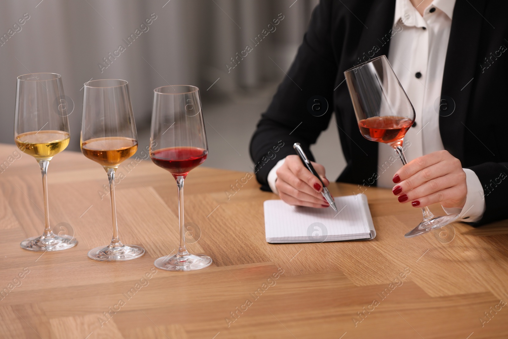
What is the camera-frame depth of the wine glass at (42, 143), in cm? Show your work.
Edges: (39, 72), (48, 251)
True size across the view ≈ 23.0 cm
Size in the image = √((48 - 39)² + (251 - 72)²) = 179 px
Focal length ≈ 1130 px
Depth = focal length × true size / size in the image = 1130 × 23.0 / 179 = 145.2 cm
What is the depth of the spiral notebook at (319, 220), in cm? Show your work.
Edges: (264, 223), (371, 216)
True size across the view ≈ 14.5 cm
Size in the image = √((371 - 264)² + (223 - 216)²) = 107 px
Depth = focal length × true size / size in the image = 1130 × 14.5 / 107 = 153.1 cm
